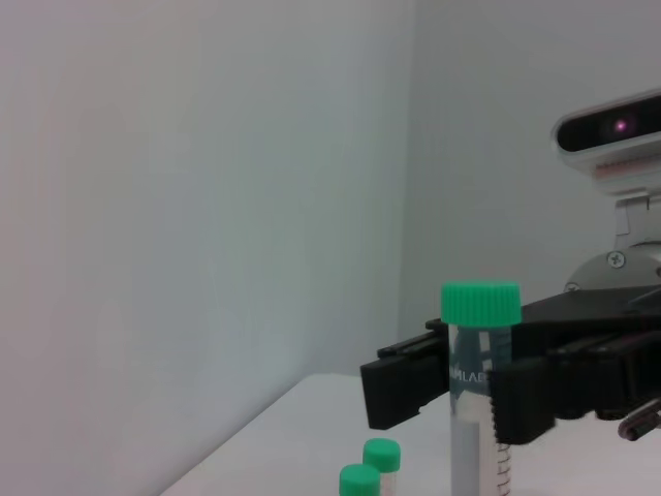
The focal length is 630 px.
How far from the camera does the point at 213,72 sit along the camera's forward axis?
0.566 metres

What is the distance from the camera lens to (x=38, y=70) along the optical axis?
40.7 cm

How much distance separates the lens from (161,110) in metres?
0.511

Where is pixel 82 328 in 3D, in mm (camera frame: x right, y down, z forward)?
(-175, 56, 459)

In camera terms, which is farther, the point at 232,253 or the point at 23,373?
the point at 232,253

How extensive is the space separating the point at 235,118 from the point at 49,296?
25.5 cm

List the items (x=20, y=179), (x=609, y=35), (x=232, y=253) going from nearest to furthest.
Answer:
1. (x=20, y=179)
2. (x=232, y=253)
3. (x=609, y=35)

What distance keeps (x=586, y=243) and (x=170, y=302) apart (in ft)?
2.096

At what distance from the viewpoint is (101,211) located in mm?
464

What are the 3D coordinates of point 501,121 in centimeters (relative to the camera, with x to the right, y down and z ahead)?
(26.6, -19.4, 94.8)

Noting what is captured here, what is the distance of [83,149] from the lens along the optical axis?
1.458 feet

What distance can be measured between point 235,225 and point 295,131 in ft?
0.491

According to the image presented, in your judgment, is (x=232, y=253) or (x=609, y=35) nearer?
(x=232, y=253)

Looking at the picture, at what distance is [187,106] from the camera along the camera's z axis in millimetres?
540

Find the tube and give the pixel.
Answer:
[477,342]

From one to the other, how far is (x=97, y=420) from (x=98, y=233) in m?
0.142

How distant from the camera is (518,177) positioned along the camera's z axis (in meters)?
0.946

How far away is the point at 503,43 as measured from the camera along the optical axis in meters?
0.932
